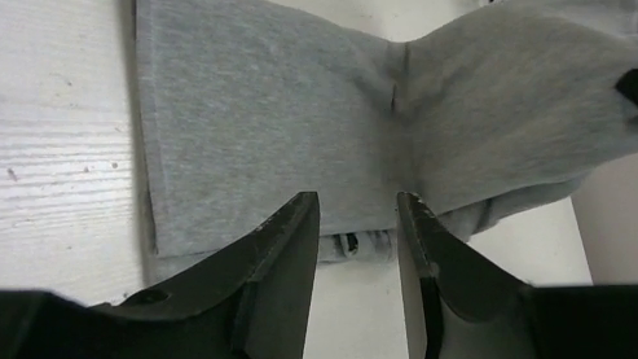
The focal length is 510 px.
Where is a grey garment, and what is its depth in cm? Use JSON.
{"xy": [269, 101], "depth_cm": 33.5}
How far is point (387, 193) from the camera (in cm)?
38.6
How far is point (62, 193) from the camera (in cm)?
22.8
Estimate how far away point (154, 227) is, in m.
0.257
